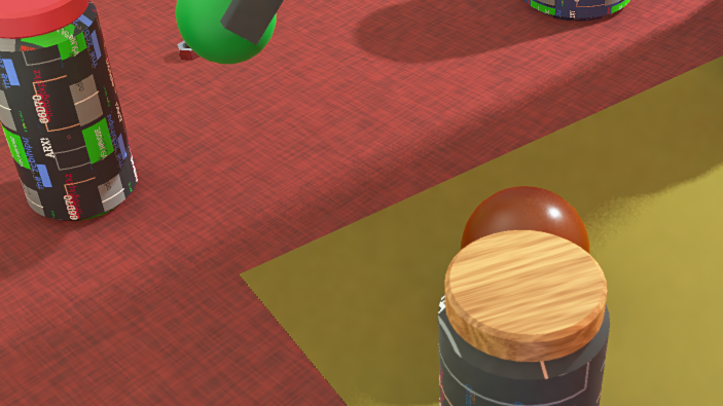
[request] Now find how far point (149,105) is from the ball at (208,12). Use cm.
[reply] 18.0 centimeters.
[request] From this vantage point, how far off is the ball at (208,12) (cm)?
[reply] 54.7 centimeters.
[request] Tell me the distance between the camera and point (149,105). Use cm.
[reply] 71.0 centimeters.
[request] Order point (597,9) and the jar at (52,89) by distance to the camera: which is closest?
[reply] The jar at (52,89).
[request] How much distance separates the camera from point (200,2) (cm)?
[reply] 54.8 centimeters.
[request] Where along the depth axis is point (35,197), counting from the camera (cm)?
[reply] 60.1 centimeters.
